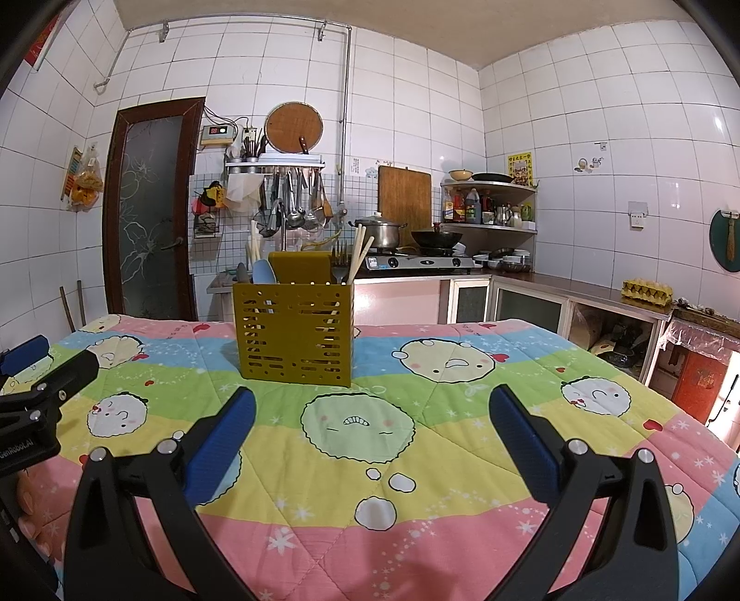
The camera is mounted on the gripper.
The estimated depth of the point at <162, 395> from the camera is 27.5 cm.
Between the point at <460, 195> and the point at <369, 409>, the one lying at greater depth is the point at <460, 195>.
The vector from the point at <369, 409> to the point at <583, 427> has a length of 23.7 cm.
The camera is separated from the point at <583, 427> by 21.5 cm.
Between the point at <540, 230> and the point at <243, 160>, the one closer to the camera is the point at <243, 160>.
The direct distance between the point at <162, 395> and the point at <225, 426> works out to 30.3 cm.
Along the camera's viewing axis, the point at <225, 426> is 7.7 cm out.
